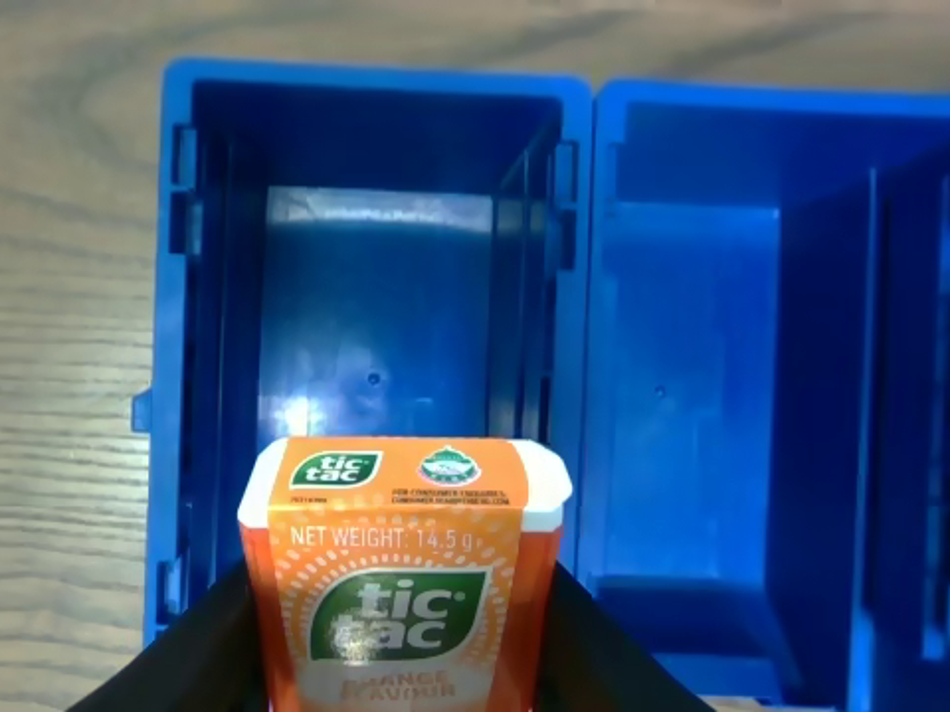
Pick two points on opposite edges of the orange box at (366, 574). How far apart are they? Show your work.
Physical span ≈ 3.4 cm
Edges: (250, 574), (551, 574)
Apparent span = 551 − 250 = 301 px
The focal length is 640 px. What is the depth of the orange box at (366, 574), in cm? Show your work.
Depth = focal length × physical span / apparent span = 640 × 3.4 / 301 = 7.2 cm
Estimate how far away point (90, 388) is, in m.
0.228
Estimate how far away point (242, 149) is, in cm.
18.3
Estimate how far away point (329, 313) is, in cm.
22.4
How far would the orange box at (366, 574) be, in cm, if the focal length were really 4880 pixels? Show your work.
Depth = focal length × physical span / apparent span = 4880 × 3.4 / 301 = 55.1 cm
